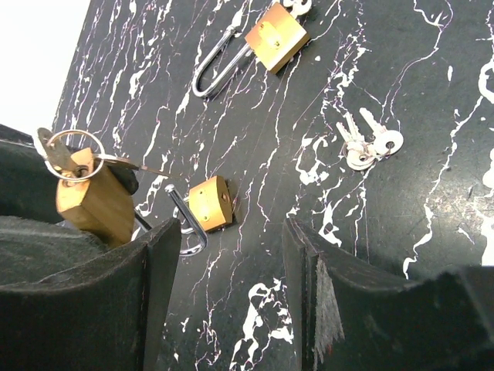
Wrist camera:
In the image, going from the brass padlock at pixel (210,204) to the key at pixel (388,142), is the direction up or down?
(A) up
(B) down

A

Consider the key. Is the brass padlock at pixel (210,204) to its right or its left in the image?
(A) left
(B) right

A

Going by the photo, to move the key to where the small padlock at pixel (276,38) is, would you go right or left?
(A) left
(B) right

A

